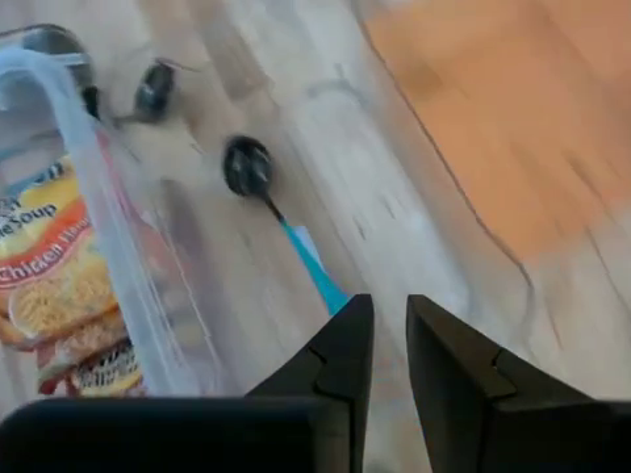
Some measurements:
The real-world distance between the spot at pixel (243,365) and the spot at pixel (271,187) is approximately 14.2 centimeters.
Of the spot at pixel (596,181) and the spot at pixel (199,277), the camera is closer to the spot at pixel (596,181).
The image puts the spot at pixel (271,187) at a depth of 35.4 centimeters.
